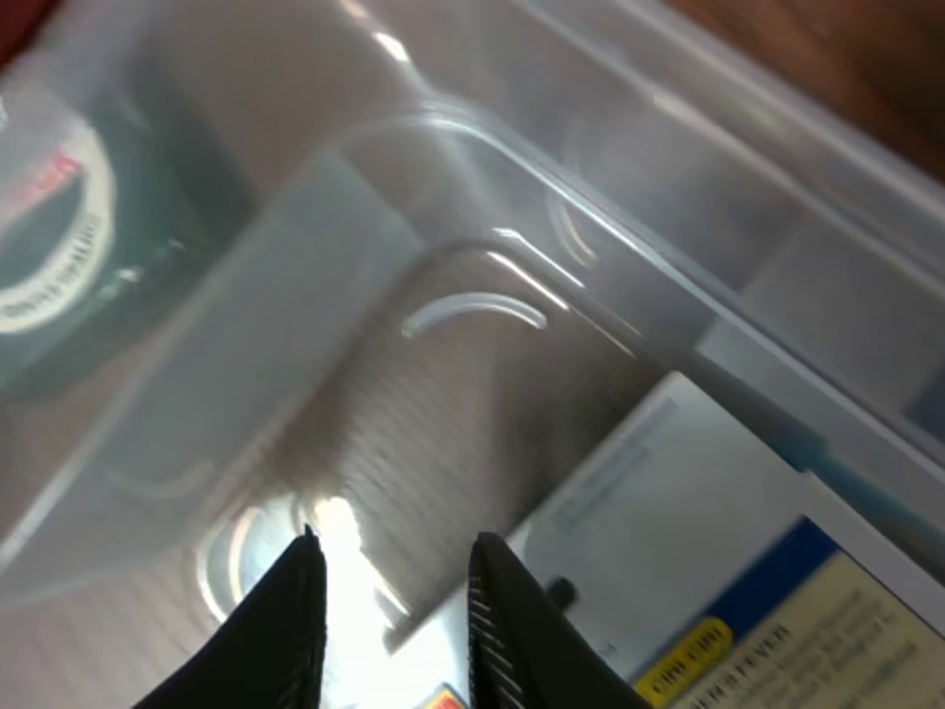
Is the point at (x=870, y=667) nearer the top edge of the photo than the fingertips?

no

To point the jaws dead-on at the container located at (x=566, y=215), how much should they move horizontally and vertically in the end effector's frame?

right 3.6cm / up 4.1cm

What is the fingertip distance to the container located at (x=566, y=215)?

8.6cm

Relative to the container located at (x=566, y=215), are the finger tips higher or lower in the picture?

lower

